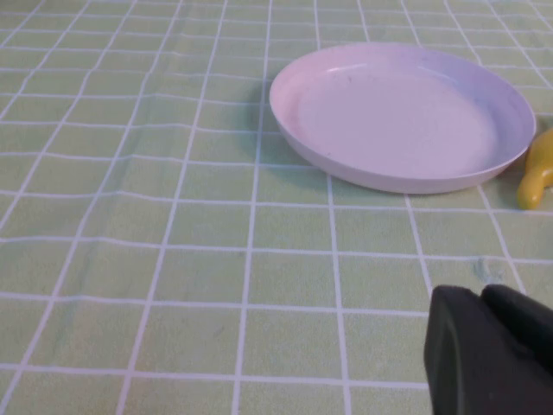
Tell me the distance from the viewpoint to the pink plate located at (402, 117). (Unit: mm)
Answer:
From the lens, the pink plate located at (402, 117) is about 397 mm away.
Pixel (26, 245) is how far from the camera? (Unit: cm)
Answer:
Relative to the camera, pixel (26, 245) sits at a depth of 29.2 cm.
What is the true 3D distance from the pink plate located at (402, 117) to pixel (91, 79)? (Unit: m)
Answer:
distance from the pink plate located at (402, 117) to pixel (91, 79) is roughly 0.255 m
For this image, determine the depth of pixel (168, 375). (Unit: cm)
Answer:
In camera coordinates, pixel (168, 375) has a depth of 23.4 cm.
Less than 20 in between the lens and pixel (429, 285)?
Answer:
yes
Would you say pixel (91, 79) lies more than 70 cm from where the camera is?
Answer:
no
